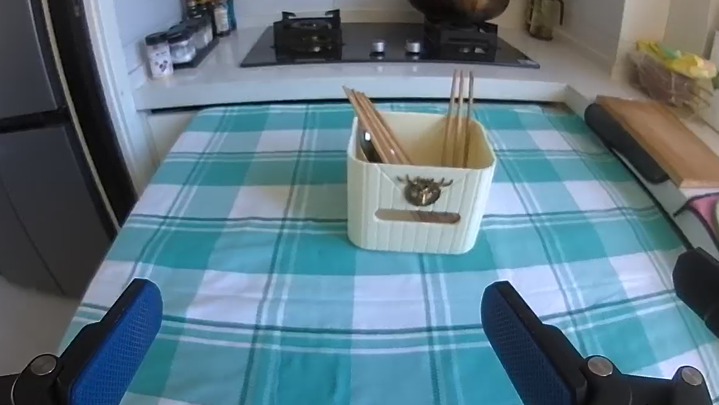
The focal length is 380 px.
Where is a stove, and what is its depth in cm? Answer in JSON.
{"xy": [296, 40], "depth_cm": 96.6}
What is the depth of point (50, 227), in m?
1.002
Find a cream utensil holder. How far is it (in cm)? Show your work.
Position in the image: (427, 208)
Edges: (347, 178), (490, 187)
Span in the image = sqrt((490 - 347)^2 + (187 - 178)^2) = 143 px
Real span: about 15.4 cm
Depth = focal length * real span / span in the image = 380 * 15.4 / 143 = 40.9 cm
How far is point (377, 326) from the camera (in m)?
0.364
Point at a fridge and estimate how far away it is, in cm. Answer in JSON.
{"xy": [15, 96], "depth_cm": 75.1}
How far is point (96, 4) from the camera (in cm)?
63.0
